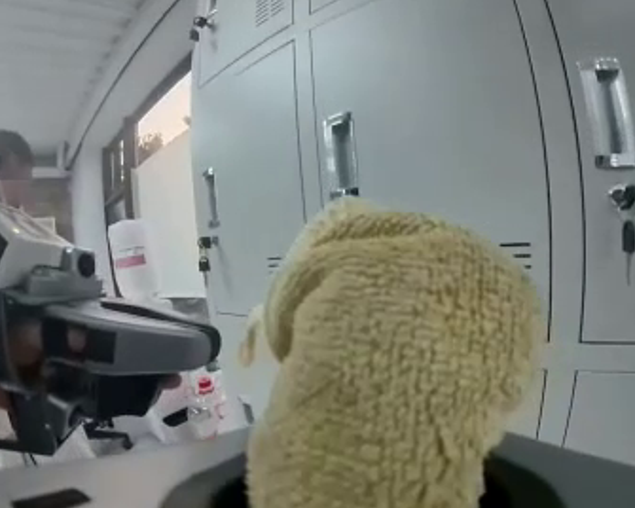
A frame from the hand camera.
What's the distance to the surface at 237,103 from the camera position (mm)? Number only.
469

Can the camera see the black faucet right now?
no

Find the cloth. Give the pixel, then the depth in mm.
387,391, 57 millimeters

